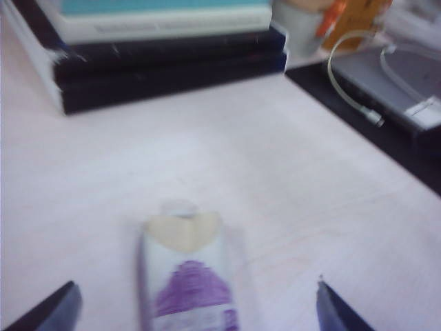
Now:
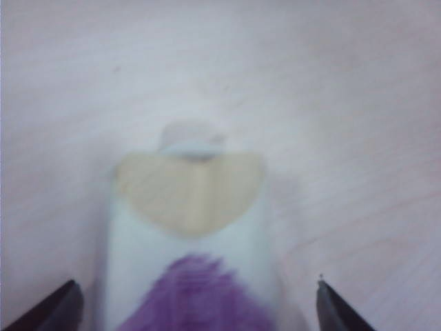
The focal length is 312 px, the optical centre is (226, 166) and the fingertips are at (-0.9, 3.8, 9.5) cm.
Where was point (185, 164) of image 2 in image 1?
[180, 219]
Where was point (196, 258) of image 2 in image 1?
[191, 261]
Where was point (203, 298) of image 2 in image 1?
[196, 278]
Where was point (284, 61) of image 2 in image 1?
[228, 165]
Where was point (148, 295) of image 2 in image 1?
[169, 279]
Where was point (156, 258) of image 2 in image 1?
[172, 262]
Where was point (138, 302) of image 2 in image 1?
[164, 282]
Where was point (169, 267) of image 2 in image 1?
[178, 266]
